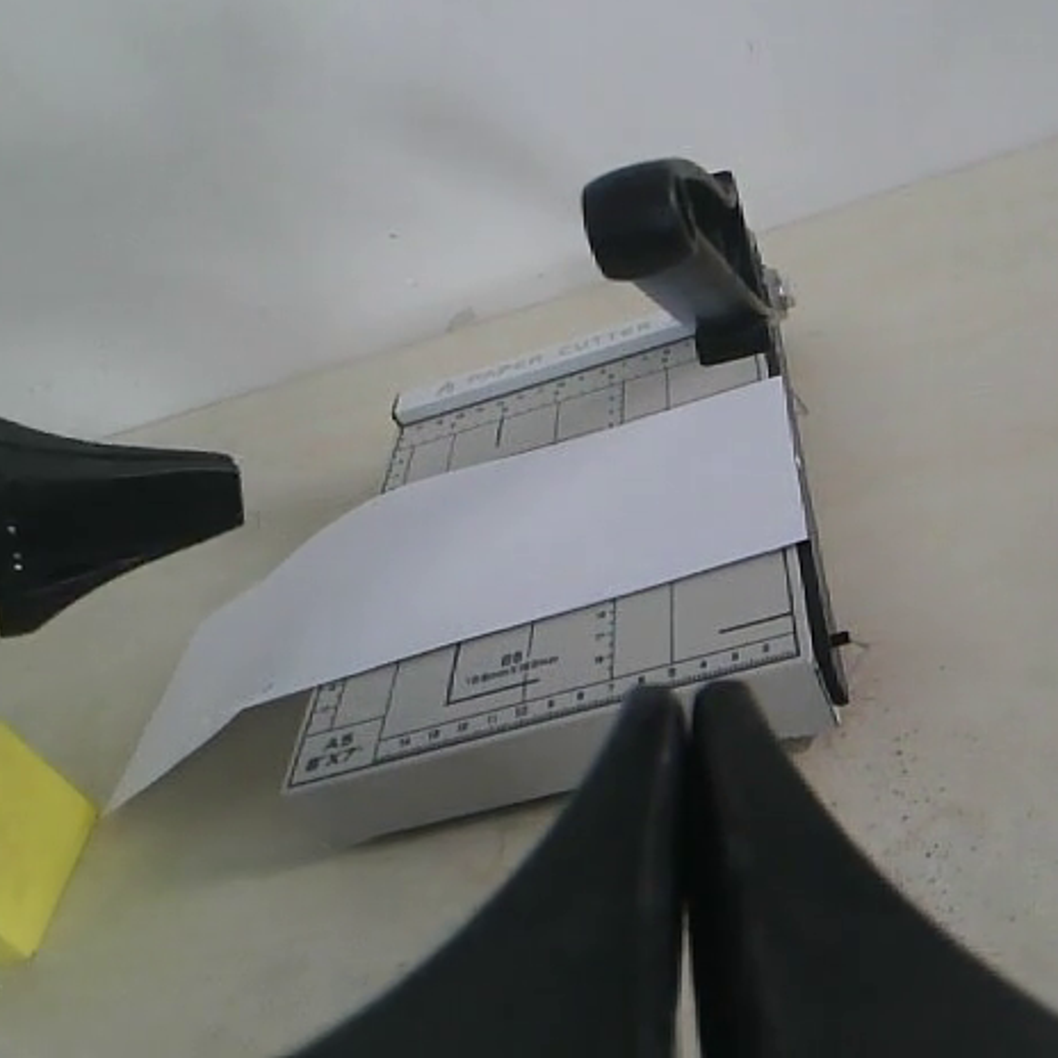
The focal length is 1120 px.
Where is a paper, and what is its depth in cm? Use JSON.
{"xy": [479, 550], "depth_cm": 42.2}
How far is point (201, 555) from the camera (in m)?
0.564
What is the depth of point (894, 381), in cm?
48.4
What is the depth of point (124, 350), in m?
0.665
